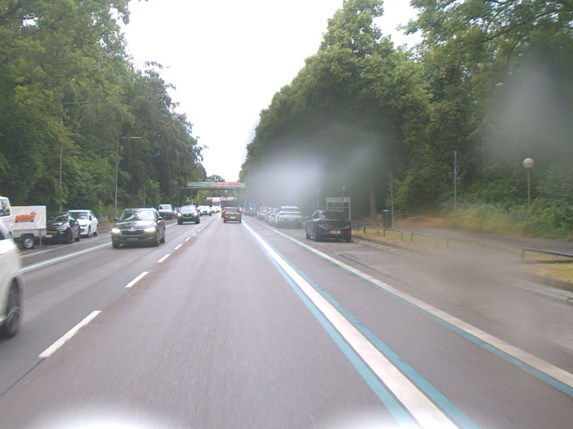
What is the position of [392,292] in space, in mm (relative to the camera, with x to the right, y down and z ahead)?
(1952, 1371, 12840)

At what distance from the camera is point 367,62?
3371 cm

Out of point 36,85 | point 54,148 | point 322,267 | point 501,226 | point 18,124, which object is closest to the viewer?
point 322,267

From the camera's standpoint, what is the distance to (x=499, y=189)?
41.1m

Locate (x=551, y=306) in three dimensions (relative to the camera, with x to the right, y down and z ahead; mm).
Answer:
(4301, 1430, 11492)

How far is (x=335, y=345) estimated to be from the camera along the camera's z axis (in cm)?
780

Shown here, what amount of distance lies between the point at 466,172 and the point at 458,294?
104ft

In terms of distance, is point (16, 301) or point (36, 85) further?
point (36, 85)

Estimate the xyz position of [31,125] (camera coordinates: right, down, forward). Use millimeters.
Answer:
(-14585, -4884, 38610)

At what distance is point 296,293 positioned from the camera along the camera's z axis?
12.6 metres

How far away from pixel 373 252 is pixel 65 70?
18.6m

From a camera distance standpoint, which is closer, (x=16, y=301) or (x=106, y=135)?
(x=16, y=301)

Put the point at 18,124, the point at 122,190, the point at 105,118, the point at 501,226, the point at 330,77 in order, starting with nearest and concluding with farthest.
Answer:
the point at 501,226, the point at 330,77, the point at 18,124, the point at 105,118, the point at 122,190

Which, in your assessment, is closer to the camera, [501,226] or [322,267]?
[322,267]

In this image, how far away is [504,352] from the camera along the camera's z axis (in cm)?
767

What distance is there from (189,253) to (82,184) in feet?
91.4

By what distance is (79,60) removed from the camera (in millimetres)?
31310

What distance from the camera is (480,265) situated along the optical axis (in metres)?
17.8

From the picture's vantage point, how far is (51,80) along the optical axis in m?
29.7

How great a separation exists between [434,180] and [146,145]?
1411 inches

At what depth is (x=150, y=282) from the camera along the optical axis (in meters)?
13.7

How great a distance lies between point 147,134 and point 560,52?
5883cm

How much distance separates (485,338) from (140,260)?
12.8m
